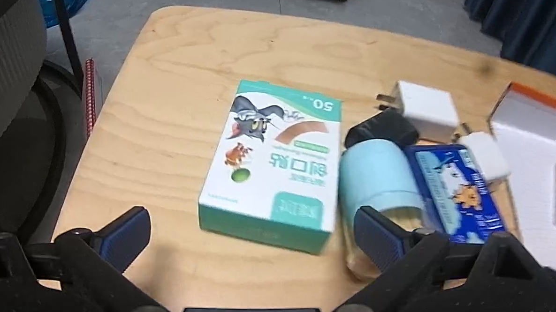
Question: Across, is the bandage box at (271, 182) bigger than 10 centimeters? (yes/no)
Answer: no

